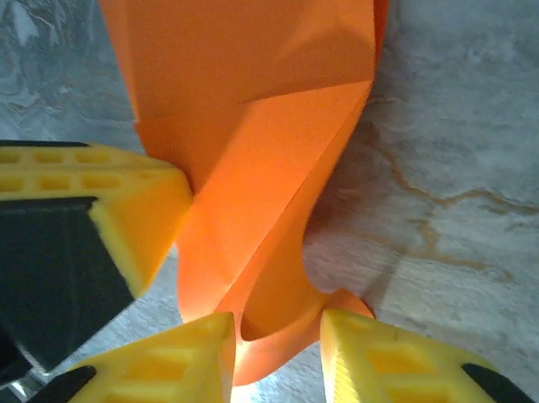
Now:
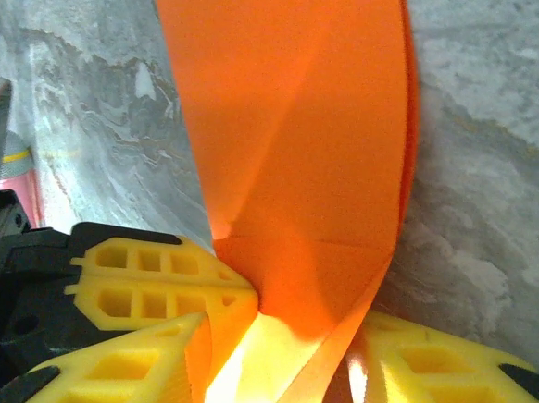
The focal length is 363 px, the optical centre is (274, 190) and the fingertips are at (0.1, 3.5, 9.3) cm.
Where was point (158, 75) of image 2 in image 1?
[33, 4]
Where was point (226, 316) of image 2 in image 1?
[147, 186]
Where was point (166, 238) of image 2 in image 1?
[68, 143]
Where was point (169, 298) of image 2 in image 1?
[74, 178]
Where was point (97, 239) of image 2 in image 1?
out of view
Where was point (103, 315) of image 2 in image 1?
out of view
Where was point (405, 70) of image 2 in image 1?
out of view
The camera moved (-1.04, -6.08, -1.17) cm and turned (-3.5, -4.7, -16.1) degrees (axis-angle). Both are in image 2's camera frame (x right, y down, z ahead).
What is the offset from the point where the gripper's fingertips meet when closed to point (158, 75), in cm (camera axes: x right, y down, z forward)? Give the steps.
In image 1: (33, 4)
Lens distortion: small
With the camera's turn undone = (33, 4) rotated by (3.5, 4.7, 16.1) degrees = (128, -72)
Parallax in y = -72 - 75 = -147 px
Pixels from centre = -72 - 190 = -262 px
Depth = (focal length * move down - pixels from centre * move ahead) / parallax = (363 * (-6.08) - (-262) * (-1.17)) / (-147) = (-2207.04 - 306.54) / (-147) = -2513.58 / (-147) = 17.1 cm
Right of the camera = (x - centre x) * depth / focal length = (158 - 274) * 17.1 / 363 = -5.5 cm
Down from the camera = (y - centre y) * depth / focal length = (75 - 190) * 17.1 / 363 = -5.4 cm
Offset = (right, down, depth) - fingertips = (-5.5, -5.4, 17.1) - (0.1, 3.5, 9.3) = (-5.6, -8.9, 7.8) cm
Between the fingers? no
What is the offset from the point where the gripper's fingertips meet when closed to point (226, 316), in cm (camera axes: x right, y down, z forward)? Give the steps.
In image 1: (147, 186)
Lens distortion: small
With the camera's turn undone = (147, 186) rotated by (3.5, 4.7, 16.1) degrees = (188, 134)
Parallax in y = 134 - 316 = -182 px
Pixels from centre = 134 - 190 = -56 px
Depth = (focal length * move down - pixels from centre * move ahead) / parallax = (363 * (-6.08) - (-56) * (-1.17)) / (-182) = (-2207.04 - 65.52) / (-182) = -2272.56 / (-182) = 12.5 cm
Right of the camera = (x - centre x) * depth / focal length = (226 - 274) * 12.5 / 363 = -1.7 cm
Down from the camera = (y - centre y) * depth / focal length = (316 - 190) * 12.5 / 363 = 4.3 cm
Offset = (right, down, depth) - fingertips = (-1.7, 4.3, 12.5) - (0.1, 3.5, 9.3) = (-1.8, 0.8, 3.2) cm
Between the fingers? no
